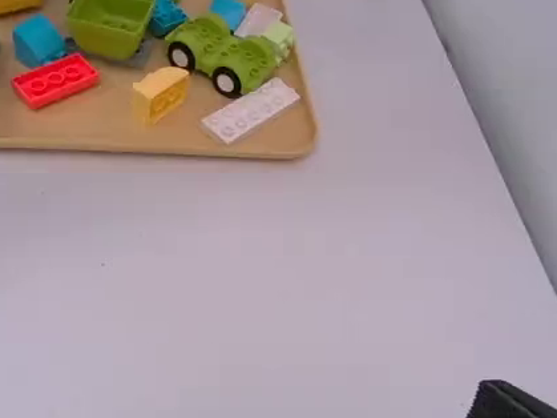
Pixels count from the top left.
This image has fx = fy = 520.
Query: To push the green bin at pixel (x=111, y=19) off the farther of the photo's left and right edges, which side of it do I poke, left or right?
Result: Left
Query: If every pixel's x is replaced by image width minus x, does the red brick at pixel (x=55, y=80) then sit to the right or left of the green car?
Result: Right
Query: With x counting up from the image's left edge, would assigning the red brick at pixel (x=55, y=80)'s x to the green car by mistake give an x that is too small or too large?
Result: Too small
Query: Which side of the white brick at pixel (x=250, y=109), left or right from the camera's view, can a gripper come in from sideways with no risk of bumping the blue block at pixel (x=39, y=37)?
Result: Right
Query: If the camera rolled a full turn around its lens axis, which side of the image would the tray at pixel (x=81, y=127) be on, left or right?
Result: Left
